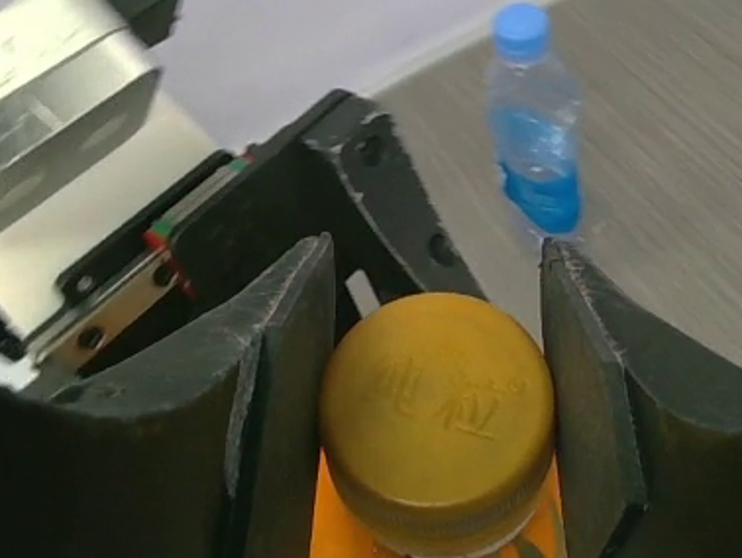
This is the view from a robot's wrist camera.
[request] After exchanging the positions of the blue cap at x=523, y=22 and the squat orange bottle at x=436, y=531, would the camera see the squat orange bottle at x=436, y=531 as the nearer of the two?
[reply] no
[request] Would `dist(the amber cap at x=436, y=393) > dist(the blue cap at x=523, y=22)` evaluate to true, with dist measured from the camera?
[reply] no
[request] Picture a shutter sliding down over the image from the top. Which gets covered first: the blue cap at x=523, y=22 or the squat orange bottle at x=436, y=531?
[reply] the blue cap
